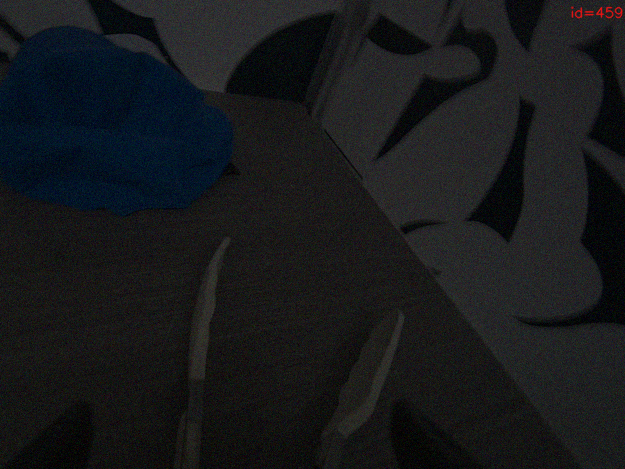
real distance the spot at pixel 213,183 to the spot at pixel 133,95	4.4 inches
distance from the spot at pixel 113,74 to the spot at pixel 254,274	7.9 inches
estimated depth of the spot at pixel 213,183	11.0 inches
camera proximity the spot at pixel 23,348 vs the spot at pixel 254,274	the spot at pixel 23,348
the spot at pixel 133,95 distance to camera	10.7 inches
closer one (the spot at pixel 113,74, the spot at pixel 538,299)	the spot at pixel 113,74
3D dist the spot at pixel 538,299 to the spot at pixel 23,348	15.1 inches
